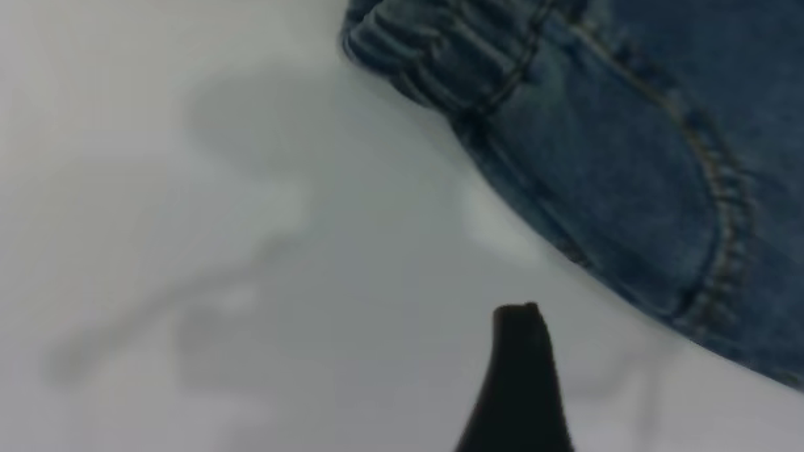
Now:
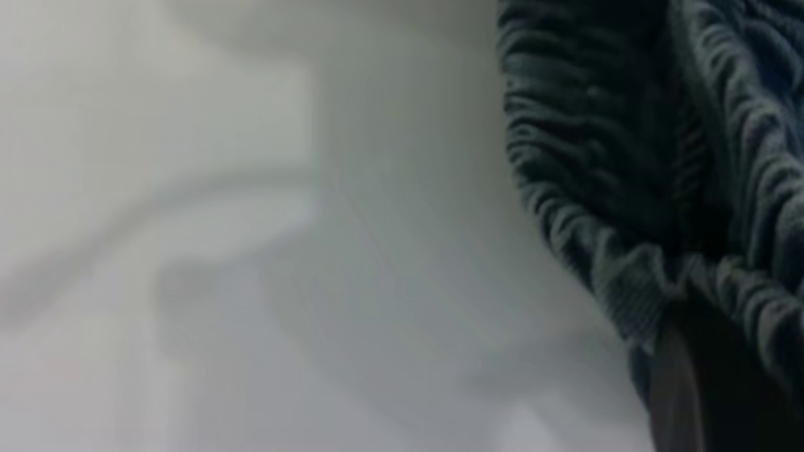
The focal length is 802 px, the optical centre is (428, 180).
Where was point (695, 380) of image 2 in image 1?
on the gripper
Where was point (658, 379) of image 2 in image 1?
on the gripper
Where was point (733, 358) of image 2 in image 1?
on the gripper
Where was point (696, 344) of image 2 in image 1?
on the gripper
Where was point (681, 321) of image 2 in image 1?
on the gripper
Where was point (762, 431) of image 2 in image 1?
on the gripper
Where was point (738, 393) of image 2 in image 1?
on the gripper
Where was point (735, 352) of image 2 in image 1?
on the gripper
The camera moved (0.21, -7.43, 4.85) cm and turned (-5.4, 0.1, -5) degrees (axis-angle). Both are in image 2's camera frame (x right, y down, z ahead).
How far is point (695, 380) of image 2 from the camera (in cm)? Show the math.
Match in image 1: it moves with the camera, so can't triangulate
Depth by eye ≈ 10.2 cm
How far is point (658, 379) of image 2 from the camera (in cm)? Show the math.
Match in image 1: it moves with the camera, so can't triangulate
Depth by eye ≈ 12.5 cm
